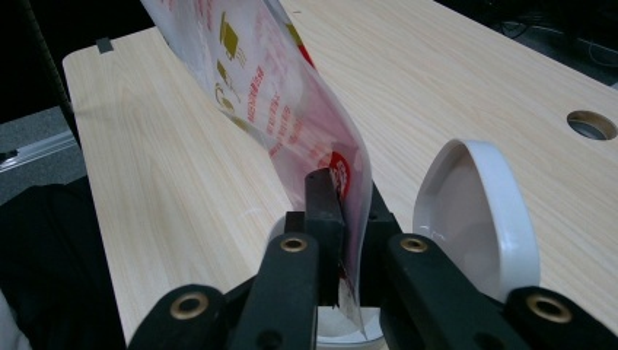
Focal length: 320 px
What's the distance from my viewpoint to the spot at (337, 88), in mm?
Roughly 418 mm
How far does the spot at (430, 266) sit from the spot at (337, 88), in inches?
Roughly 14.9 in
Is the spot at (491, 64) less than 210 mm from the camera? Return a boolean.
False
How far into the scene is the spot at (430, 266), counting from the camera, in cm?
Roughly 6.5 cm
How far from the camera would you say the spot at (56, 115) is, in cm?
Roughly 133.6 cm
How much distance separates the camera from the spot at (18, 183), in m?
Roughly 1.152 m
